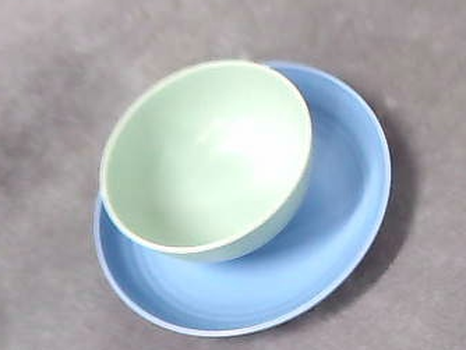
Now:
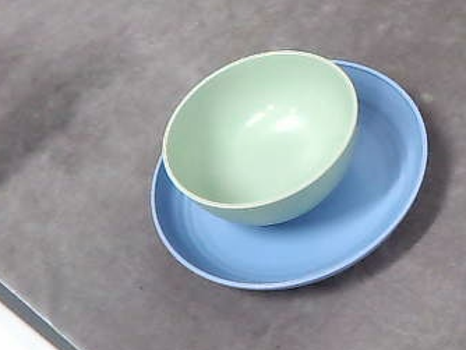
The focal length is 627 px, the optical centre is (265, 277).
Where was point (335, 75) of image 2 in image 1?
[286, 91]
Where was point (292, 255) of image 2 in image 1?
[250, 291]
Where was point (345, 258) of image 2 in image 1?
[306, 296]
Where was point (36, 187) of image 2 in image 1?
out of view
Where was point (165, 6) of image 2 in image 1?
out of view
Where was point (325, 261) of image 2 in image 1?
[286, 298]
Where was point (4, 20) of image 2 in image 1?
out of view
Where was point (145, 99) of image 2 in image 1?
[88, 106]
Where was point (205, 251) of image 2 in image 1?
[157, 288]
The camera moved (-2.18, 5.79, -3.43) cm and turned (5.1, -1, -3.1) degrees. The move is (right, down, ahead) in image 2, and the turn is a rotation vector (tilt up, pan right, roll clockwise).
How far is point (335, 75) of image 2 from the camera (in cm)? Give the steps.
Same point in image 1: (286, 91)
Lens distortion: small
With the camera's turn undone = (286, 91) rotated by (-5.1, 1, 3.1) degrees = (305, 152)
Parallax in y = 152 − 75 = 77 px
Pixels from centre = 152 − 277 = -125 px
Depth = (focal length × move down − pixels from centre × move ahead) / parallax = (627 × 5.79 − (-125) × (-3.43)) / 77 = (3630.33 − 428.75) / 77 = 3201.58 / 77 = 41.6 cm
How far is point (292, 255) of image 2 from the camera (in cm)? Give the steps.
Same point in image 1: (250, 291)
Lens distortion: small
With the camera's turn undone = (250, 291) rotated by (-5.1, 1, 3.1) degrees = (259, 347)
Parallax in y = 347 − 255 = 92 px
Pixels from centre = 347 − 277 = 70 px
Depth = (focal length × move down − pixels from centre × move ahead) / parallax = (627 × 5.79 − 70 × (-3.43)) / 92 = (3630.33 − (-240.1)) / 92 = 3870.43 / 92 = 42.1 cm
